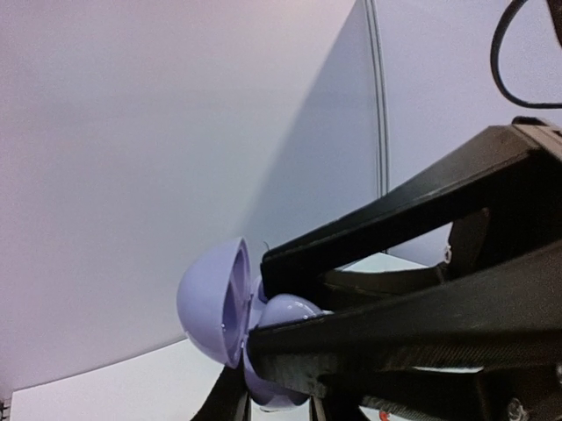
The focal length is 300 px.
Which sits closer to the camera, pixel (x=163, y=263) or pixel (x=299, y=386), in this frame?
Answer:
Of pixel (x=163, y=263) and pixel (x=299, y=386), the shallower in depth is pixel (x=299, y=386).
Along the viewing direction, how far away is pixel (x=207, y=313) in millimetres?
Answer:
The distance from the camera to pixel (x=207, y=313) is 68 mm.
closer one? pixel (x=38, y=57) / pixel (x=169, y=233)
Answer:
Comparing pixel (x=38, y=57) with pixel (x=169, y=233), the nearer to the camera is pixel (x=38, y=57).
